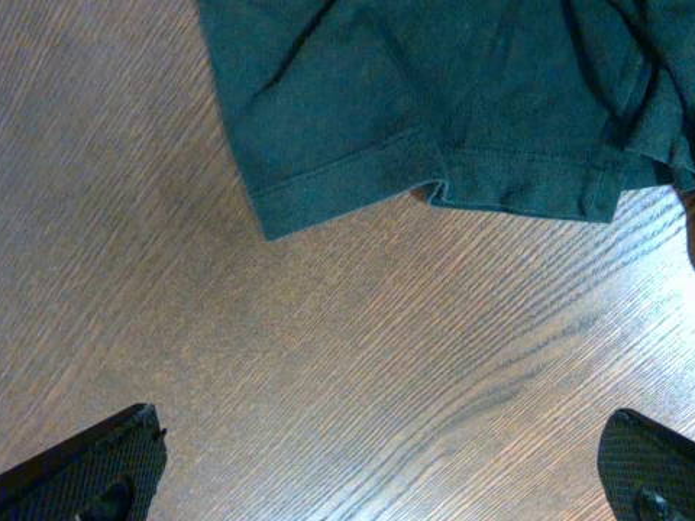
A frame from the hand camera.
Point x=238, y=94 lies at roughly 21cm from the camera.
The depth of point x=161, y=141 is 23cm.
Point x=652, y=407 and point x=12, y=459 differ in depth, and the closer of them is point x=652, y=407.
